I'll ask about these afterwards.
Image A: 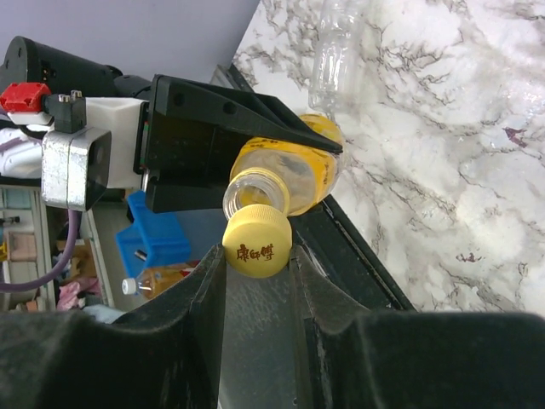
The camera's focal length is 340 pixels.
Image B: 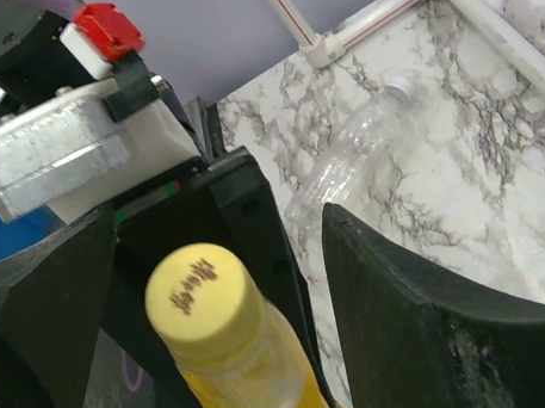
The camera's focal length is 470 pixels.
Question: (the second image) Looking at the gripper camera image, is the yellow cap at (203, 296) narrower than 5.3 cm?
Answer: yep

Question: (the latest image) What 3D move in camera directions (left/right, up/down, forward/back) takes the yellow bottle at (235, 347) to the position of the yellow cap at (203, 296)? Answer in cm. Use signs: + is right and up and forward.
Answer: (-0.8, 1.4, -0.2)

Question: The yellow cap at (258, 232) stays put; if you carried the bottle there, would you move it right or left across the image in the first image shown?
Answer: right

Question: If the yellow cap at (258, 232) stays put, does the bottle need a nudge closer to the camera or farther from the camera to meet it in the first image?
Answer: closer

